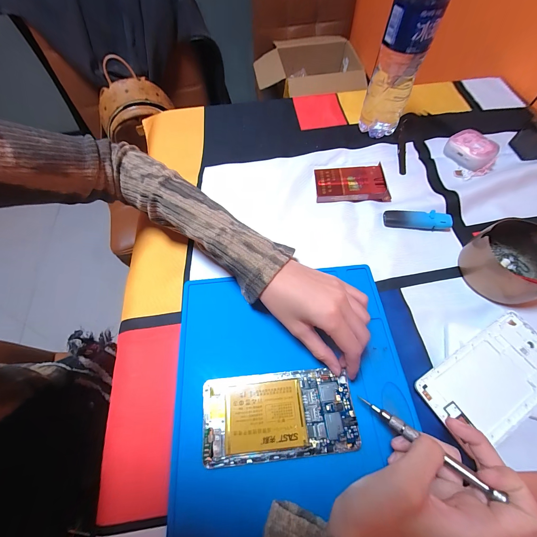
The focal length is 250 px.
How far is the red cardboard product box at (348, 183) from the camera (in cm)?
37.0
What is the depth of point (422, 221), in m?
0.34
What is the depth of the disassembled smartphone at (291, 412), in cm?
23.8
